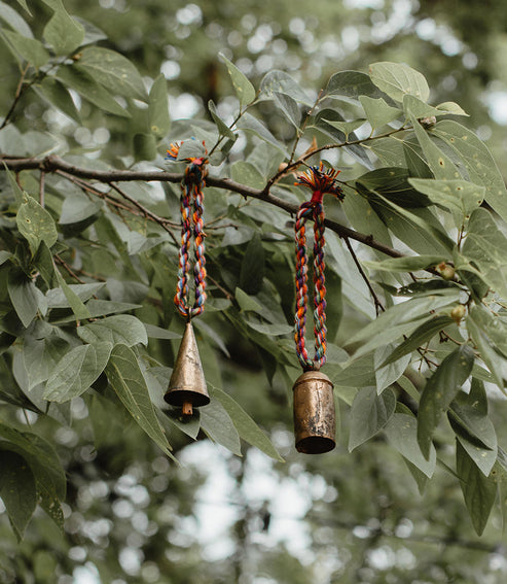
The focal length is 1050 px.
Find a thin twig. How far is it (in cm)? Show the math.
Pixel: (328, 148)
Edges: (264, 186), (403, 126)
Span in pixels = √((403 − 264)² + (186 − 126)²) = 151 px
Physical span ≈ 13.4 cm
Depth = focal length × physical span ÷ span in pixels = 1050 × 13.4 ÷ 151 = 93.2 cm
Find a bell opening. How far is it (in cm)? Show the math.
Pixel: (186, 398)
Edges: (164, 397), (209, 400)
Span in pixels = √((209 − 164)² + (400 − 397)²) = 45 px
Physical span ≈ 3.7 cm
Depth = focal length × physical span ÷ span in pixels = 1050 × 3.7 ÷ 45 = 86.3 cm
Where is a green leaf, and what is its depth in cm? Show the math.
Pixel: (401, 319)
Edges: (349, 343), (458, 289)
Span in pixels = √((458 − 349)² + (343 − 289)²) = 122 px
Physical span ≈ 8.6 cm
Depth = focal length × physical span ÷ span in pixels = 1050 × 8.6 ÷ 122 = 74.0 cm
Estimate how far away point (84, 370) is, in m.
0.82
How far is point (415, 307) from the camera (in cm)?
74.5
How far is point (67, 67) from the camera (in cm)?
116.0
